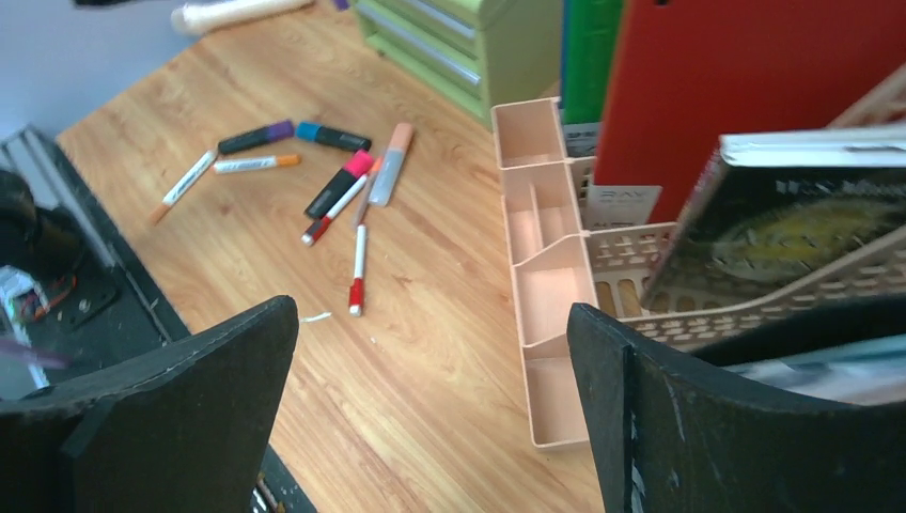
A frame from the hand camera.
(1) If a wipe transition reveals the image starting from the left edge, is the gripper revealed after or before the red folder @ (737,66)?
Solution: Before.
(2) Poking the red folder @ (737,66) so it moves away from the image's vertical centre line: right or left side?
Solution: Left.
